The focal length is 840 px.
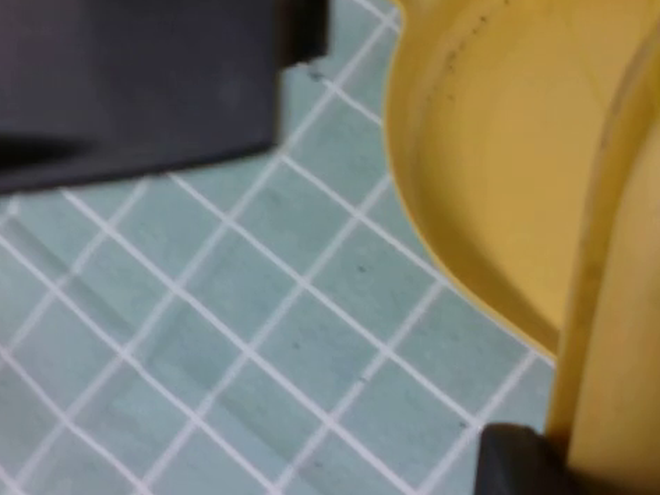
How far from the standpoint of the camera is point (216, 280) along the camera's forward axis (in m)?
0.398

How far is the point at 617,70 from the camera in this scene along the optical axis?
1.232ft

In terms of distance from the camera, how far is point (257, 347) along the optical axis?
0.387m

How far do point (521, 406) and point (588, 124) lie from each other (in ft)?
0.407

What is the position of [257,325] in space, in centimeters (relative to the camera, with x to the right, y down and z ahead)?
(-3.4, 3.6, 38.9)

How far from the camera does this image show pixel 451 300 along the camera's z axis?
0.373 m

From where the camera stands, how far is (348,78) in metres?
0.405

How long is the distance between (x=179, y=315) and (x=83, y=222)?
0.072m

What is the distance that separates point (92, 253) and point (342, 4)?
6.78 inches

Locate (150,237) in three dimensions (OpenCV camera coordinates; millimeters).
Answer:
(-88, -5, 410)

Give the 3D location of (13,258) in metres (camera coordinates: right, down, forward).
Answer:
(-0.161, 0.006, 0.424)

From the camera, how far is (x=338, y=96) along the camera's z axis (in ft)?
1.325

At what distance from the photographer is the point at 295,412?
37.7 cm

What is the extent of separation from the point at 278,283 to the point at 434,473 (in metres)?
0.109

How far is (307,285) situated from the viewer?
0.388 meters

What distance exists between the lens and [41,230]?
0.423m

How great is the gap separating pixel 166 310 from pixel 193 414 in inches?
2.03

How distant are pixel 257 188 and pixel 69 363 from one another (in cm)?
12.5
